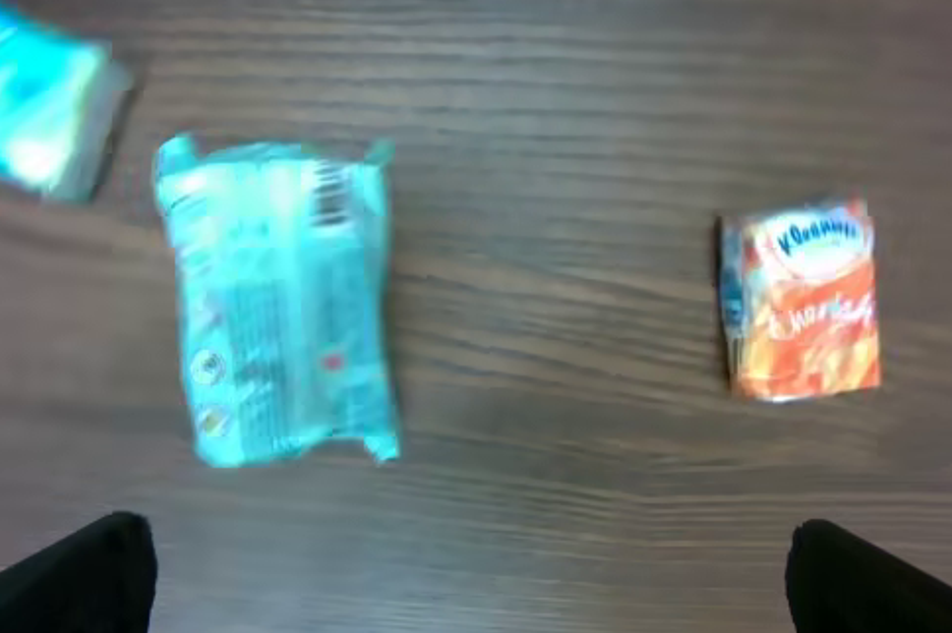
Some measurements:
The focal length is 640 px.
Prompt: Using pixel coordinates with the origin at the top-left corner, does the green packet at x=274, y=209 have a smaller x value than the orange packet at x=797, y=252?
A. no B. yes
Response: B

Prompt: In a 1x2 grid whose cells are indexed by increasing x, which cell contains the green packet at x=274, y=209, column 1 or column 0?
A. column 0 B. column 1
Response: A

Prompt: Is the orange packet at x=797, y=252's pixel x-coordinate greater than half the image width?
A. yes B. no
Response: A

